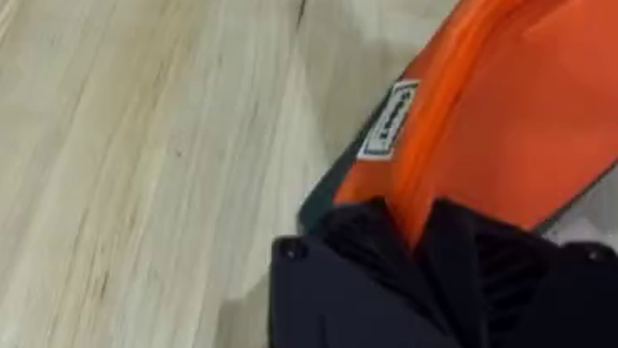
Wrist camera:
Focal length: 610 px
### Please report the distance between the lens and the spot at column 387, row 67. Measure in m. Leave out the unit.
0.310

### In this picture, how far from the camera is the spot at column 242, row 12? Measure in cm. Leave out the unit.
30.8

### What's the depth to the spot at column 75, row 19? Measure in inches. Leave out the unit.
11.4

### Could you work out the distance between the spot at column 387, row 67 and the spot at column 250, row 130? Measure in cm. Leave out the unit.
8.0

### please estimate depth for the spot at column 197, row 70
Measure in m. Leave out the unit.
0.289

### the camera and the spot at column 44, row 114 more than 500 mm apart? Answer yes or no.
No

